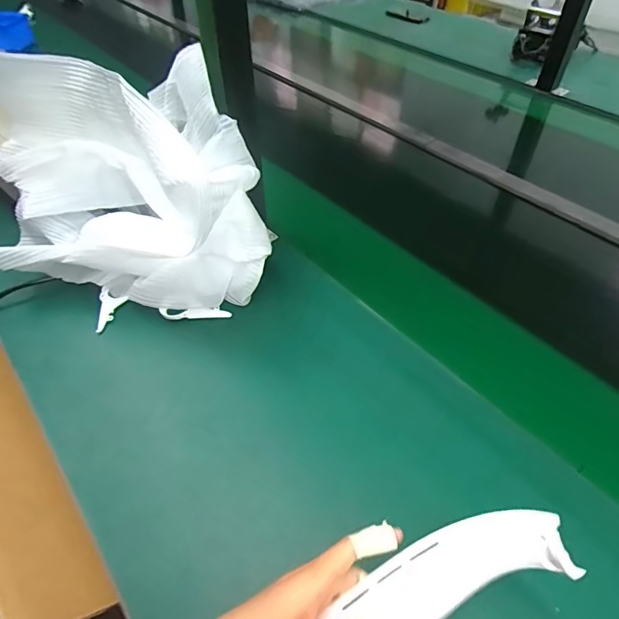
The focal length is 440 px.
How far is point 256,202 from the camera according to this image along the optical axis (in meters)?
0.626

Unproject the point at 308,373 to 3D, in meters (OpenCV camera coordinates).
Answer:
(-0.001, 0.075, 0.525)

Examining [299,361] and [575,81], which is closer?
[299,361]

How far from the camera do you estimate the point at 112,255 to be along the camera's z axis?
1.795 feet

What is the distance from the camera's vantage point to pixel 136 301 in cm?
60.4

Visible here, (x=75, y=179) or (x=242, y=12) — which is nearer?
(x=242, y=12)

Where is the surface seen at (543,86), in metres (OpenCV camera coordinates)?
(0.561, -0.535, 1.047)

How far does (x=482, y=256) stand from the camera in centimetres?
150.9

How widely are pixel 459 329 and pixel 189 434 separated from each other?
0.438 metres

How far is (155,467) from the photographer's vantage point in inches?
17.67

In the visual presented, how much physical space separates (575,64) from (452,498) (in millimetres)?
1347

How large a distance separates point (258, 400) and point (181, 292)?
178 millimetres

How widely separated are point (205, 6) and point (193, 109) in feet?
0.398

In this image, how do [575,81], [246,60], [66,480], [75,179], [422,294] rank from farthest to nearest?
1. [575,81]
2. [422,294]
3. [75,179]
4. [246,60]
5. [66,480]

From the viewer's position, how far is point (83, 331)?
0.561 metres

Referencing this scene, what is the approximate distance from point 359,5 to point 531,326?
4.198 ft

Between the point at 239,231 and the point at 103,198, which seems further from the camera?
the point at 103,198

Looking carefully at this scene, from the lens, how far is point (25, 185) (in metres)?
0.580

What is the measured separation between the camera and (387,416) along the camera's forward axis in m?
0.497

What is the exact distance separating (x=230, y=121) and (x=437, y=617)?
539mm

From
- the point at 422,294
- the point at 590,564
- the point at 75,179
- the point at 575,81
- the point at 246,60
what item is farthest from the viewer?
the point at 575,81

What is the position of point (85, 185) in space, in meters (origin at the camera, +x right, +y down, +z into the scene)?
(-0.303, -0.168, 0.609)

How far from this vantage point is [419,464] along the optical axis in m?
0.464
